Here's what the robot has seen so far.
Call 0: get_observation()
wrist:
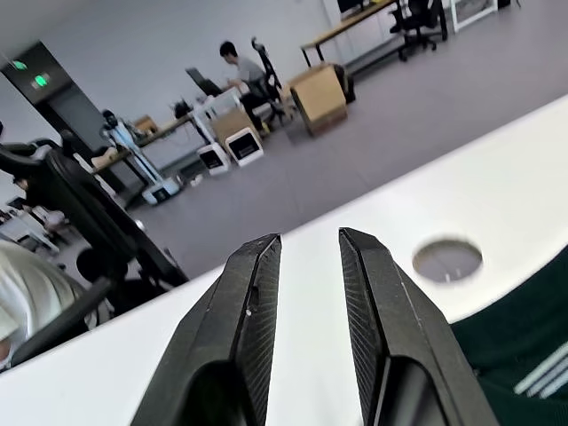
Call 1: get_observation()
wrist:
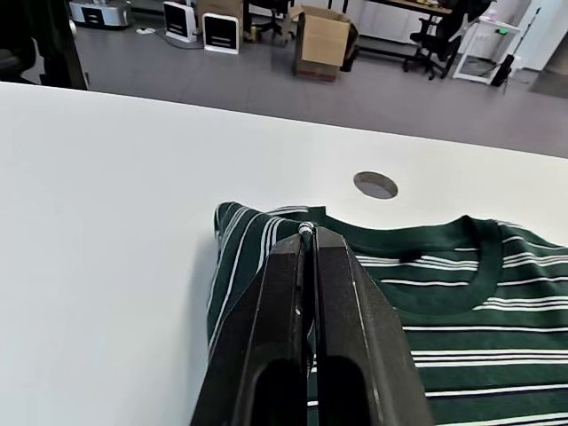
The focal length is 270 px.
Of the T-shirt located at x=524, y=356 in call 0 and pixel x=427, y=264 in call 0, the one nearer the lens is the T-shirt located at x=524, y=356 in call 0.
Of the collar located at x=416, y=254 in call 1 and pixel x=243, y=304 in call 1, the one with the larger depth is the collar located at x=416, y=254 in call 1.
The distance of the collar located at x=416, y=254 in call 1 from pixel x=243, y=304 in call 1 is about 8 in.
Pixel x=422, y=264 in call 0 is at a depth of 10 in.
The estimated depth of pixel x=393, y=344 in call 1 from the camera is 2 in.
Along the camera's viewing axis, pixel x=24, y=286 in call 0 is 33 in out.
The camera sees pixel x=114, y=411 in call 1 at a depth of 6 in.
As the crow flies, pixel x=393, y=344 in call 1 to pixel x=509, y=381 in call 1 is 8 in.
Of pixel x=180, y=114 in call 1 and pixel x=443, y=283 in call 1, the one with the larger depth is pixel x=180, y=114 in call 1.
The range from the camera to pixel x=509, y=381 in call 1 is 7 in.
